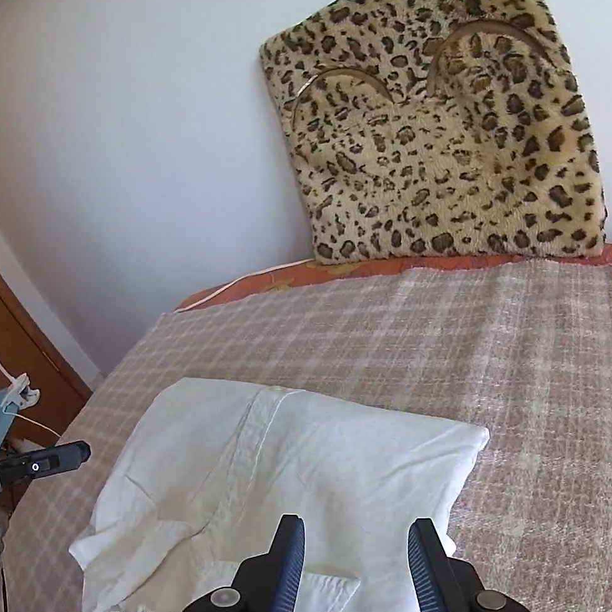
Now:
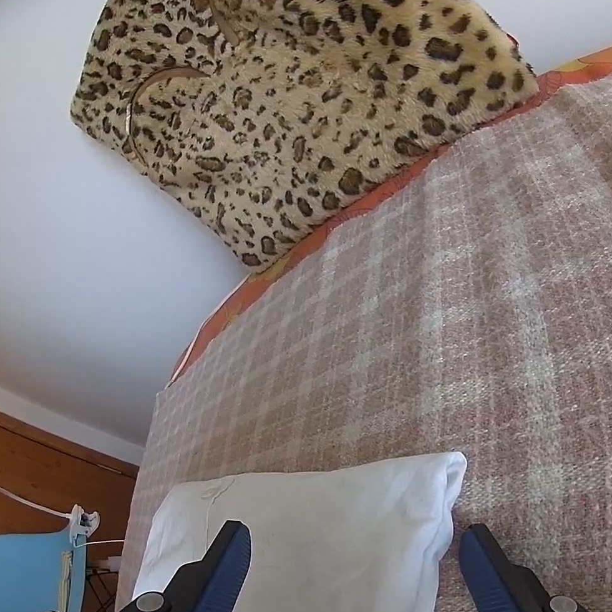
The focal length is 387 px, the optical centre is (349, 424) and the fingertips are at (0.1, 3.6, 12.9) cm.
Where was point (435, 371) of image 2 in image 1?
[476, 386]
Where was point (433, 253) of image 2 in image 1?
[492, 322]
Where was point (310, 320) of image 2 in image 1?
[377, 321]
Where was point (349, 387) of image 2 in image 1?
[405, 375]
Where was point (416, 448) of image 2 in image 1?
[455, 419]
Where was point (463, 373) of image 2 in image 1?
[494, 394]
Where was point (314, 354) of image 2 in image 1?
[376, 344]
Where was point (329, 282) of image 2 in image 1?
[400, 302]
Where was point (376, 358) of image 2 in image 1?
[431, 365]
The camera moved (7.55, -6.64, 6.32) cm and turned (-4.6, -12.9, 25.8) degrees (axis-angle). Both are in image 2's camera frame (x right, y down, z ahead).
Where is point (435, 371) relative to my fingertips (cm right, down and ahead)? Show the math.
In image 1: (476, 386)
Lens distortion: small
Without the rotation = (476, 386) rotated by (4.6, 12.9, -25.8) degrees = (541, 271)
Disparity in x = 541 - 435 = 106 px
Pixels from centre = 541 - 349 = 192 px
Depth = (focal length * move right - pixels from centre * move ahead) / disparity = (387 * 7.55 - 192 * 6.32) / 106 = (2921.85 - 1213.44) / 106 = 1708.41 / 106 = 16.1 cm
Right of the camera ~ 3.7 cm
Down from the camera ~ -2.3 cm
Offset = (right, down, depth) - fingertips = (3.7, -2.3, 16.1) - (0.1, 3.6, 12.9) = (3.6, -5.9, 3.2) cm
Would closing now pinch that exact spot? no
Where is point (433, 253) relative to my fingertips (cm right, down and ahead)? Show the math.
In image 1: (492, 322)
Lens distortion: large, but it has little effect on this depth
Without the rotation = (492, 322) rotated by (4.6, 12.9, -25.8) degrees = (528, 195)
Disparity in x = 528 - 433 = 95 px
Pixels from centre = 528 - 349 = 179 px
Depth = (focal length * move right - pixels from centre * move ahead) / disparity = (387 * 7.55 - 179 * 6.32) / 95 = (2921.85 - 1131.28) / 95 = 1790.57 / 95 = 18.8 cm
Right of the camera ~ 4.5 cm
Down from the camera ~ -9.1 cm
Offset = (right, down, depth) - fingertips = (4.5, -9.1, 18.8) - (0.1, 3.6, 12.9) = (4.4, -12.7, 5.9) cm
Would closing now pinch that exact spot? no
